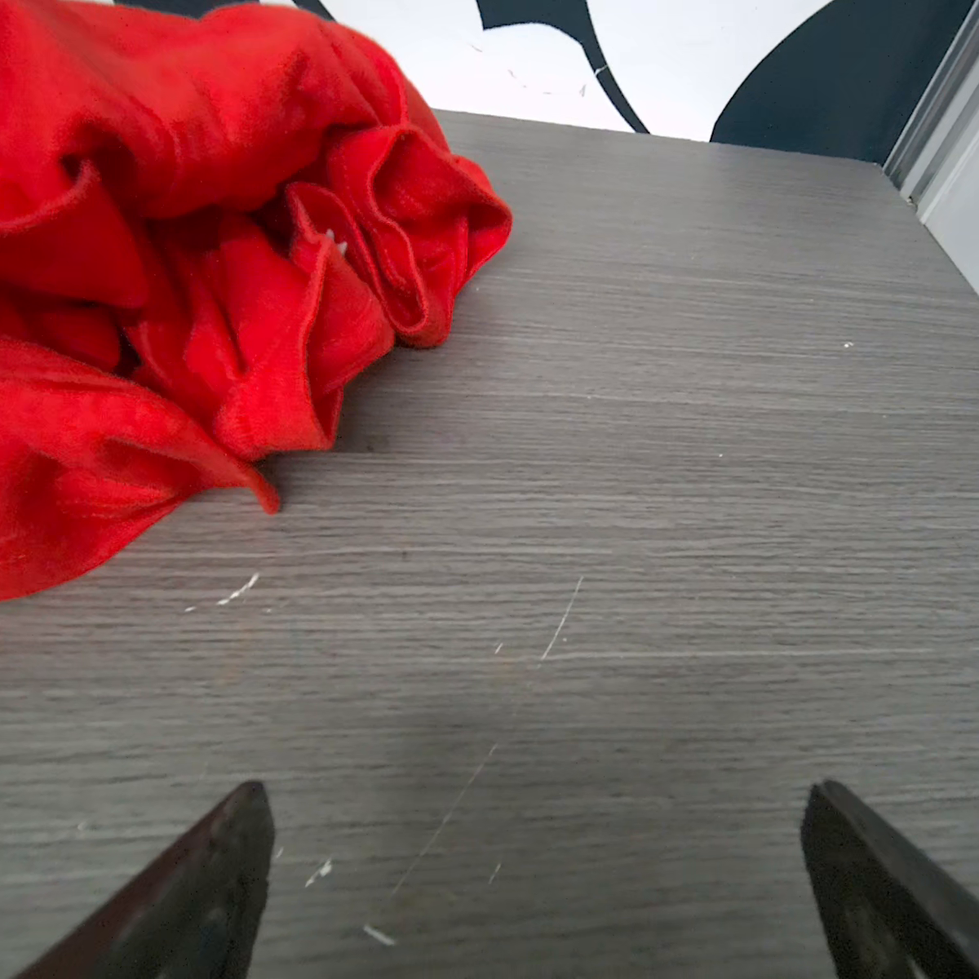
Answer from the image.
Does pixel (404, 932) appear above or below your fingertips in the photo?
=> below
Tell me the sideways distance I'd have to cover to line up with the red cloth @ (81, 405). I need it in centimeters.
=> 10.4 centimeters left
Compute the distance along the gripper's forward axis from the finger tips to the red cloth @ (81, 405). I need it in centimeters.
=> 5.9 centimeters
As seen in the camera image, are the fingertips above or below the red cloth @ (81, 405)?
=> below
